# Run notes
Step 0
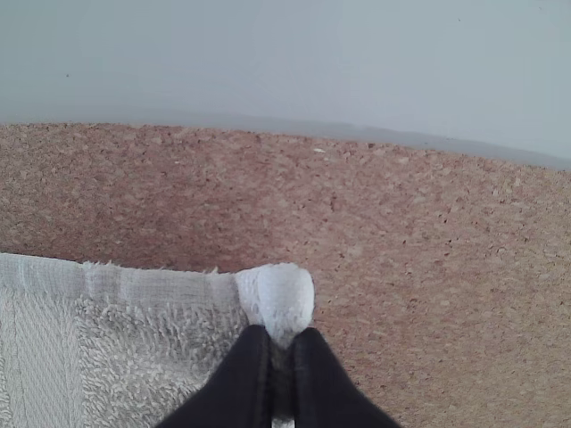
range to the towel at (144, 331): 106 millimetres
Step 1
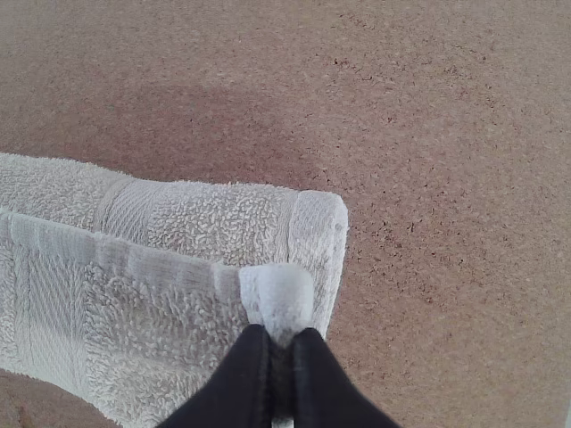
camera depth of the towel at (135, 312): 99 millimetres
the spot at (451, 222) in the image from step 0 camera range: 103 millimetres
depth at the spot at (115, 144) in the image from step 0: 108 millimetres
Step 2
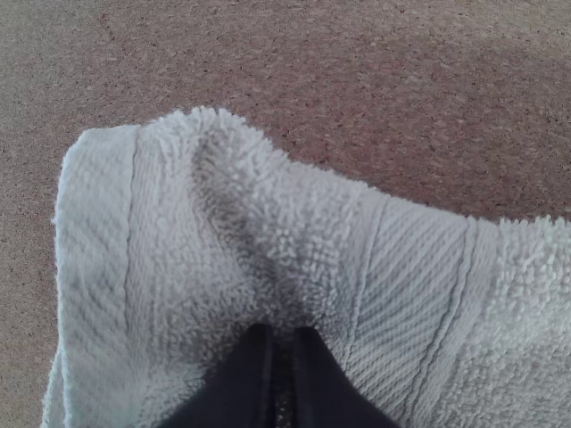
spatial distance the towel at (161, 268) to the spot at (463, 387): 71 millimetres
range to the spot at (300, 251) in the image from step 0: 105 millimetres
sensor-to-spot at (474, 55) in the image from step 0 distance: 105 millimetres
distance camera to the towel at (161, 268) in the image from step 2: 101 millimetres
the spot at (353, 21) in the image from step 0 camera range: 107 millimetres
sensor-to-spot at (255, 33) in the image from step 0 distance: 109 millimetres
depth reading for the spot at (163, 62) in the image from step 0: 111 millimetres
